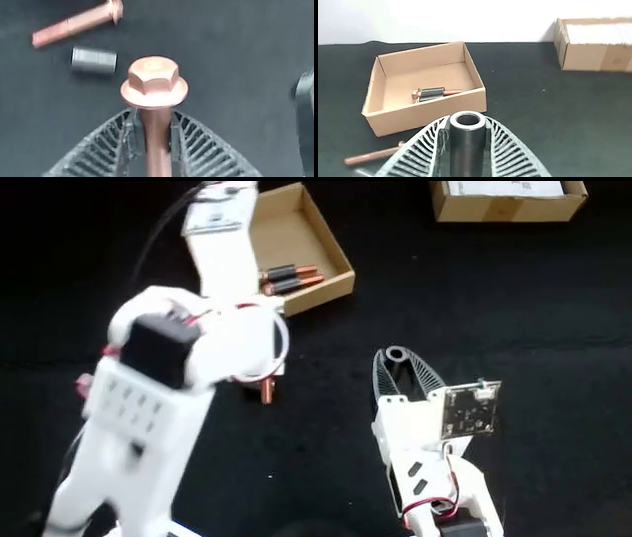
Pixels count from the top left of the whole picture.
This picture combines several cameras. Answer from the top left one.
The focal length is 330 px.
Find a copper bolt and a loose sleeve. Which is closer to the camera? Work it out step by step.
Copper bolt: pixel (153, 150), depth: about 13.0 cm
Loose sleeve: pixel (94, 61), depth: about 28.3 cm
Depths: 13.0 < 28.3
Answer: copper bolt
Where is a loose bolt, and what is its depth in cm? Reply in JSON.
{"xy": [76, 24], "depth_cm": 28.2}
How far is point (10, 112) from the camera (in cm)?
26.9
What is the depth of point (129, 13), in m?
0.294
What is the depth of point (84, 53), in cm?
28.0
